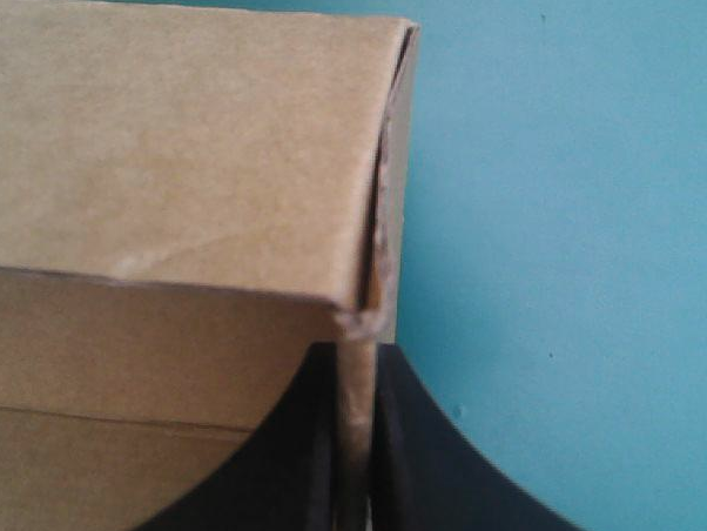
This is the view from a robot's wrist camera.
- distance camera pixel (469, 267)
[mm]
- It's about 238 millimeters away.
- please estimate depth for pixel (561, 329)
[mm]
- Approximately 236 millimeters.
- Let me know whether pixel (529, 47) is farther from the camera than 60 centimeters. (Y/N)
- N.
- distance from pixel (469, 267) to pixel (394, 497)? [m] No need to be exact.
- I'd say 0.17 meters.
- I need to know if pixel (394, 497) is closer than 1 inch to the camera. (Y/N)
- N.
